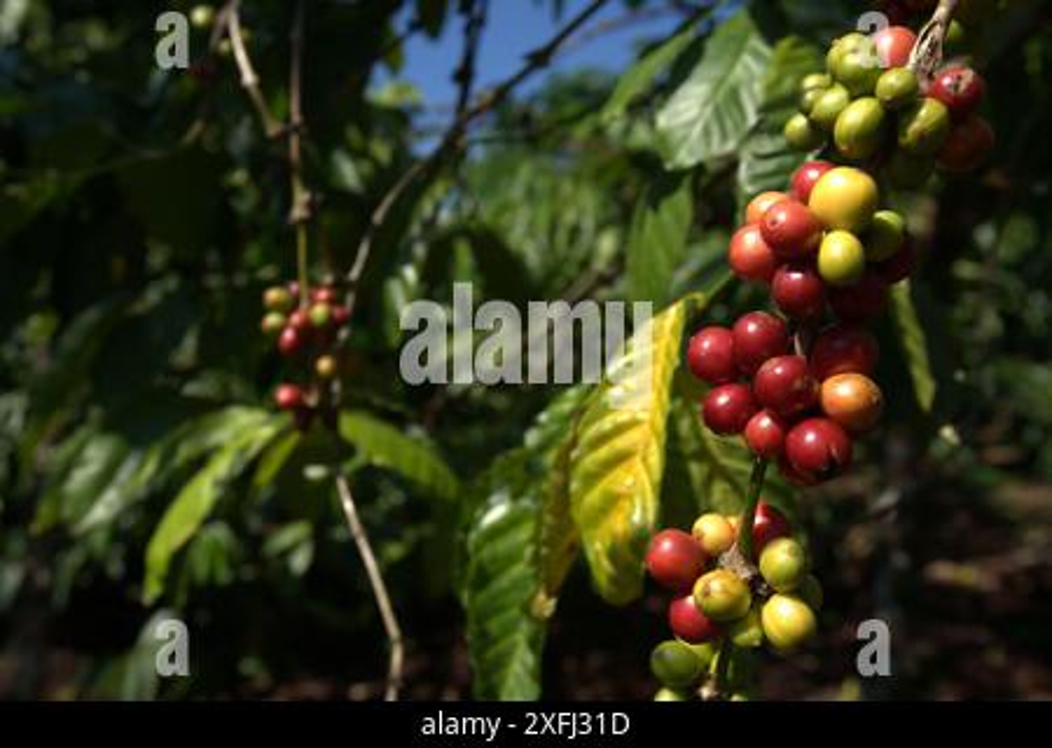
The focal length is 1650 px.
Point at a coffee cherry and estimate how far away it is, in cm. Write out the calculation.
Position in the image: (786, 386)
Opposite edges: (756, 372), (817, 398)
Apparent size = √((817 − 756)² + (398 − 372)²) = 66 px
Real size ≈ 1.4 cm
Distance = focal length × real size ÷ apparent size = 1650 × 1.4 ÷ 66 = 35.0 cm
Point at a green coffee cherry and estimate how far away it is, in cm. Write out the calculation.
Position in the image: (859, 129)
Opposite edges: (849, 157), (870, 97)
Apparent size = √((870 − 849)² + (157 − 97)²) = 64 px
Real size ≈ 1.4 cm
Distance = focal length × real size ÷ apparent size = 1650 × 1.4 ÷ 64 = 36.1 cm
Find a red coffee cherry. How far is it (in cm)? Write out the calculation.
Position in the image: (845, 351)
Opposite edges: (812, 358), (877, 347)
Apparent size = √((877 − 812)² + (358 − 347)²) = 66 px
Real size ≈ 1.4 cm
Distance = focal length × real size ÷ apparent size = 1650 × 1.4 ÷ 66 = 35.0 cm
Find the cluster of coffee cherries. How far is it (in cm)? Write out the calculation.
Position in the image: (781, 349)
Opposite edges: (781, 471), (840, 167)
Apparent size = √((840 − 781)² + (471 − 167)²) = 310 px
Real size ≈ 6.6 cm
Distance = focal length × real size ÷ apparent size = 1650 × 6.6 ÷ 310 = 35.1 cm
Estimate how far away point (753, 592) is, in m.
0.36
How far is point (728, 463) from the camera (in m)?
0.47
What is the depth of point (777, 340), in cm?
35.6
